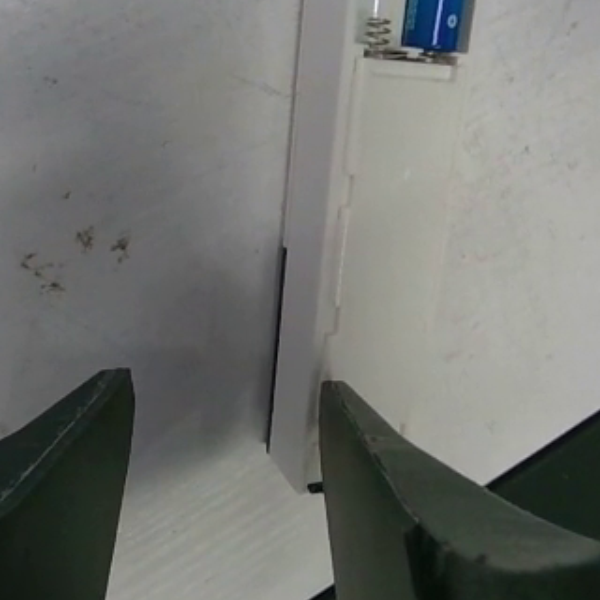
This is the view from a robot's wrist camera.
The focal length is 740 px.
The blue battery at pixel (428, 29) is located 0.081 m from the end effector's fingertips.
